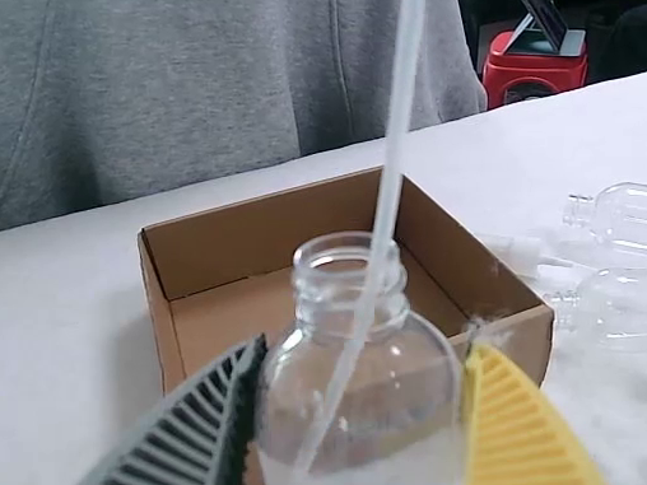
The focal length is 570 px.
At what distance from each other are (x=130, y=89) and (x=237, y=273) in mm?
161

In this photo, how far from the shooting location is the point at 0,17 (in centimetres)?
36.9

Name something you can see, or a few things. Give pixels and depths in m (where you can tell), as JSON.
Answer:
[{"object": "clear bottle", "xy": [349, 287]}, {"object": "cardboard box", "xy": [222, 241], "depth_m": 0.329}]

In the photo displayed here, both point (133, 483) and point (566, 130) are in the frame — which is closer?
point (133, 483)

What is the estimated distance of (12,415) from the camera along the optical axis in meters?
0.281

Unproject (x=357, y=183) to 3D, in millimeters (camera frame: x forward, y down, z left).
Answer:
(331, -34, -19)

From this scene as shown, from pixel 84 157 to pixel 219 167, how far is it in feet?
0.322

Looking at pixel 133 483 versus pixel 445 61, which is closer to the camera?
pixel 133 483

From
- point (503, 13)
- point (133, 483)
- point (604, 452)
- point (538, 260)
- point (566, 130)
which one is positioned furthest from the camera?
point (503, 13)

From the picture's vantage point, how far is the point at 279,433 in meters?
0.114

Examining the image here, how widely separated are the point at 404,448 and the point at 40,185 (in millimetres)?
400

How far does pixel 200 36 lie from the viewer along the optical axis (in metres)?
0.404

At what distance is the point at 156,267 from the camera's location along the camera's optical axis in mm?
326

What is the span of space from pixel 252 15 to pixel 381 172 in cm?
16.4

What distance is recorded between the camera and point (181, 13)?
0.393 meters

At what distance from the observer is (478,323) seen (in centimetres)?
29.0

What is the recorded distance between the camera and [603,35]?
1.367 meters

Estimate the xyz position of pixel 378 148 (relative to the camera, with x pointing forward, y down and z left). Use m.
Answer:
(0.486, -0.079, -0.047)
